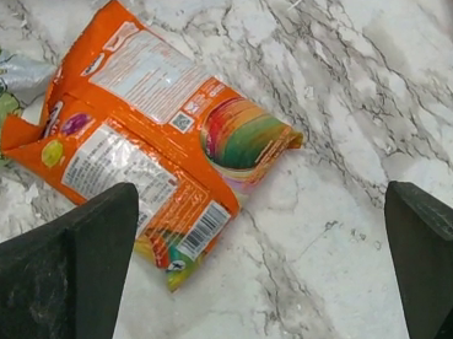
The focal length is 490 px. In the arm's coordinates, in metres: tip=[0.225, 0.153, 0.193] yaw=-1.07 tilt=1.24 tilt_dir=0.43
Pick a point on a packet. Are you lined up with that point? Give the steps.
Packet: pixel (135, 113)
Going straight down, the gripper lands at: (219, 255)
Error right in the image ≈ -0.057 m
Error up in the image ≈ 0.080 m
Image right, in the arm's axes = (cos(yaw), sin(yaw)) = (cos(-1.07), sin(-1.07)) = (0.480, -0.877)
Image up, in the arm's axes = (-sin(yaw), cos(yaw)) = (0.877, 0.480)
Move = error right × image right + error up × image up = -0.057 × (0.480, -0.877) + 0.080 × (0.877, 0.480) = (0.043, 0.088) m
New position = tip + move = (0.225, 0.153) + (0.043, 0.088) = (0.268, 0.241) m
Length of the move = √(0.043² + 0.088²) = 0.098 m
Lined up (within 0.02 m)? 0.098 ≥ 0.02, so no
